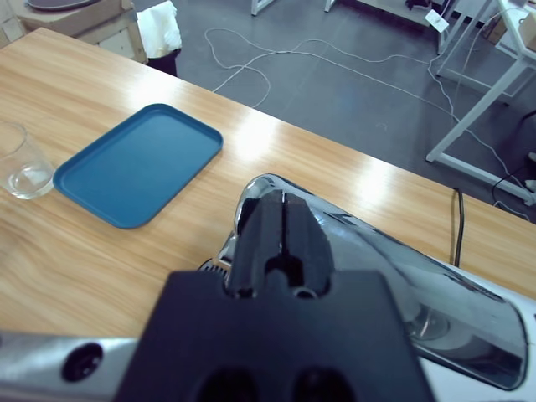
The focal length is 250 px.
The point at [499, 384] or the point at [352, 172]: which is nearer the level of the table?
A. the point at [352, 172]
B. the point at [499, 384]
A.
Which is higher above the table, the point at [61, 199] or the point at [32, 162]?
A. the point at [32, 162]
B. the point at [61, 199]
A.
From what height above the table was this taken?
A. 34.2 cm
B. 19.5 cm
A.
